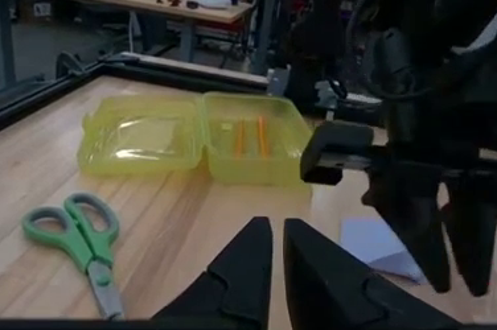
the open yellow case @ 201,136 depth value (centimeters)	54
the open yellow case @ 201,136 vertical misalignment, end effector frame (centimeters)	down 9
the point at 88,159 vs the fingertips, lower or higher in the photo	higher
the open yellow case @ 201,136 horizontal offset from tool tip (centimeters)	left 7
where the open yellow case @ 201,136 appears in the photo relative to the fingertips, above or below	above
